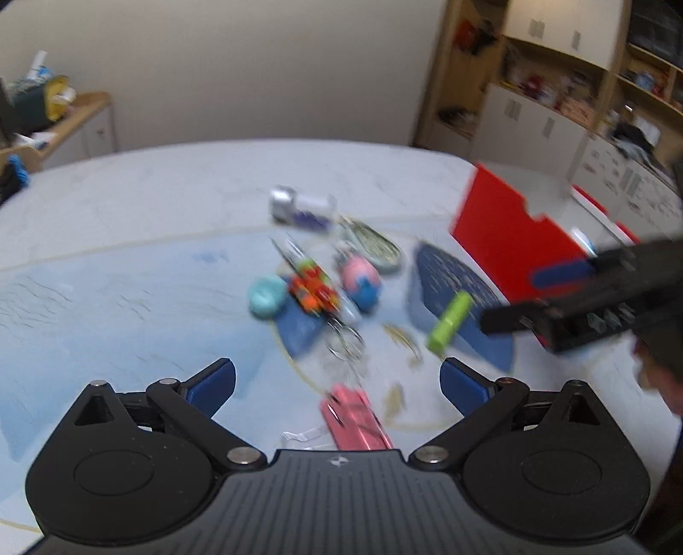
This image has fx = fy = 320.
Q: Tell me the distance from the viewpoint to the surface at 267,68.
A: 948mm
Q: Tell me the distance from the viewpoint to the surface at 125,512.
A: 36mm
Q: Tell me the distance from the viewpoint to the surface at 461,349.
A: 271mm
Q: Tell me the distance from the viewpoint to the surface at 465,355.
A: 266mm
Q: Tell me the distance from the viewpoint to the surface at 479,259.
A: 372mm
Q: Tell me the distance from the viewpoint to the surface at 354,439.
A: 180mm
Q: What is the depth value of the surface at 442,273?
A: 350mm
